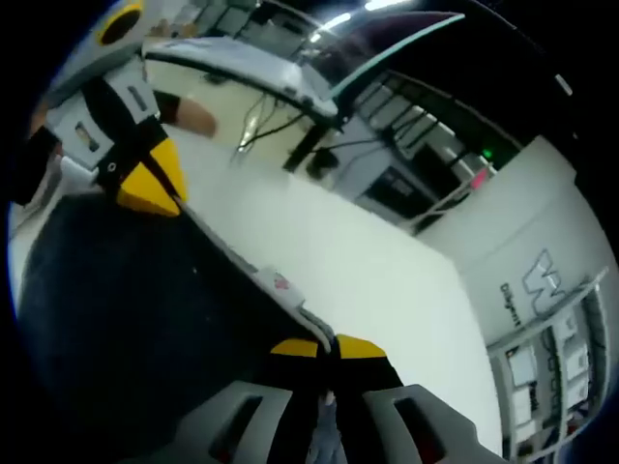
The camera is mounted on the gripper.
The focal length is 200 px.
Which one is less deep in the scene, pixel (x=440, y=350) or the small label @ (x=279, y=283)? the small label @ (x=279, y=283)
Figure out the depth difference between pixel (x=453, y=221) and the closer pixel (x=253, y=204)
No need to be exact. around 183 cm
What depth would a depth sensor at the camera report for pixel (x=407, y=331)? No need to be exact. around 28 cm
i need the depth for pixel (x=322, y=177)
No need to be exact. around 204 cm
How much distance separates the camera from pixel (x=377, y=355)? No need to be exact. around 8 cm
How far away from the viewer does pixel (x=320, y=291) sit? No need to be exact. around 22 cm
